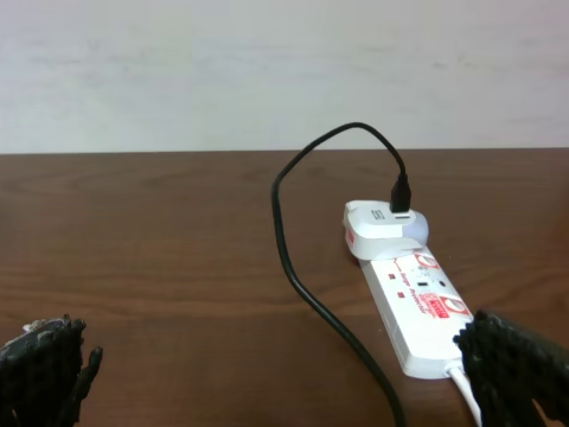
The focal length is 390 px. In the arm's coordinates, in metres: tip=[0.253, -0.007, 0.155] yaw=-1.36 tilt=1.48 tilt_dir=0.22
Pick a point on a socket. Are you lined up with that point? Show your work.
Socket: pixel (416, 301)
Going straight down, the gripper lands: below the image
Error right in the image ≈ 0.115 m
Error up in the image ≈ 0.160 m
Image right, in the arm's axes = (cos(yaw), sin(yaw)) = (cos(-1.36), sin(-1.36)) = (0.209, -0.978)
Image up, in the arm's axes = (-sin(yaw), cos(yaw)) = (0.978, 0.209)
Move = error right × image right + error up × image up = 0.115 × (0.209, -0.978) + 0.160 × (0.978, 0.209) = (0.181, -0.079) m
Goal = tip + move = (0.253, -0.007) + (0.181, -0.079) = (0.434, -0.086) m
Length of the move = √(0.181² + (-0.079)²) = 0.197 m
Lined up (within 0.02 m)? 0.197 ≥ 0.02, so no
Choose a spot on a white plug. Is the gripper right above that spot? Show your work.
White plug: pixel (381, 225)
Going straight down, the gripper lands: below the image
Error right in the image ≈ 0.099 m
Error up in the image ≈ 0.222 m
Image right, in the arm's axes = (cos(yaw), sin(yaw)) = (cos(-1.36), sin(-1.36)) = (0.209, -0.978)
Image up, in the arm's axes = (-sin(yaw), cos(yaw)) = (0.978, 0.209)
Move = error right × image right + error up × image up = 0.099 × (0.209, -0.978) + 0.222 × (0.978, 0.209) = (0.238, -0.050) m
Goal = tip + move = (0.253, -0.007) + (0.238, -0.050) = (0.491, -0.057) m
Length of the move = √(0.238² + (-0.050)²) = 0.243 m
Lined up (within 0.02 m)? 0.243 ≥ 0.02, so no
